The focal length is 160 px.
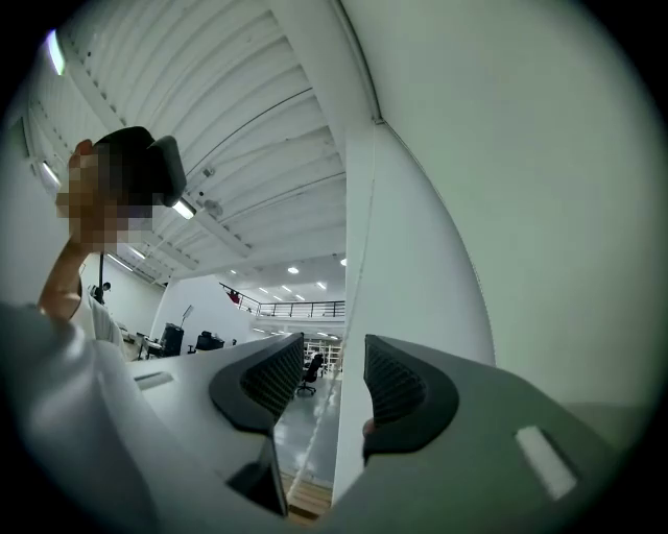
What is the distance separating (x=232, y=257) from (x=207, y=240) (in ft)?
1.724

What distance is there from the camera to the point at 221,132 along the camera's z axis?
90.0 cm

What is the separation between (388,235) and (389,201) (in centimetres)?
9.3

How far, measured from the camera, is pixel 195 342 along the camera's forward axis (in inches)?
137.14

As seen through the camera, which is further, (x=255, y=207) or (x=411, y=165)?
(x=255, y=207)

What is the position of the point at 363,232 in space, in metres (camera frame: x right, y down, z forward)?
(0.060, -0.057, 0.304)

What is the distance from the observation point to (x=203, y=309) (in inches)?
152.78

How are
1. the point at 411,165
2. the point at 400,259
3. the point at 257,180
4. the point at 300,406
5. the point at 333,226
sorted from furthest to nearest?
1. the point at 300,406
2. the point at 333,226
3. the point at 257,180
4. the point at 411,165
5. the point at 400,259

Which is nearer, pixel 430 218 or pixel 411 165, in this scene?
pixel 430 218

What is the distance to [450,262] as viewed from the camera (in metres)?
0.213

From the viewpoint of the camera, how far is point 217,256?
2.518 metres

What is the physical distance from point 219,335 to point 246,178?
205.73 inches

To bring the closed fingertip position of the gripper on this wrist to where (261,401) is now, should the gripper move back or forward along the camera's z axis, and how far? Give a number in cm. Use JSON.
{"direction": "back", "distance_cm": 5.3}

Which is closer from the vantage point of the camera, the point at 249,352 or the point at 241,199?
the point at 249,352

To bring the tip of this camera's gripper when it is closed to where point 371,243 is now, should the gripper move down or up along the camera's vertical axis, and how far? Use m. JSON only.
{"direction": "up", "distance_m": 0.085}

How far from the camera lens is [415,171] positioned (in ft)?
1.125

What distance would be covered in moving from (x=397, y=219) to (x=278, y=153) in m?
1.299

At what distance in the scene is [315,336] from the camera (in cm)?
534.6

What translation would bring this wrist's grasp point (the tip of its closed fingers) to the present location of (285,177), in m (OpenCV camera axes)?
(-0.436, -0.823, 1.214)

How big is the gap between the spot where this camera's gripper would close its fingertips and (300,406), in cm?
403.3

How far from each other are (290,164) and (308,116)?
0.434 m

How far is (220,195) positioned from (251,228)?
580mm

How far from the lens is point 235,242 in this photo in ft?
6.789

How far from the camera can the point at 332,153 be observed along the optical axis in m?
1.120

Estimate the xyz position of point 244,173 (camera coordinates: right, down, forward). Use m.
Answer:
(-0.839, -0.829, 1.262)

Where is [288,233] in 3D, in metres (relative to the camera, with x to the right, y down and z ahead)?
(-0.579, -0.362, 1.968)

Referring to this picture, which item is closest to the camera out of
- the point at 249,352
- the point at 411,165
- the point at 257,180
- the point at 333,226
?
the point at 249,352
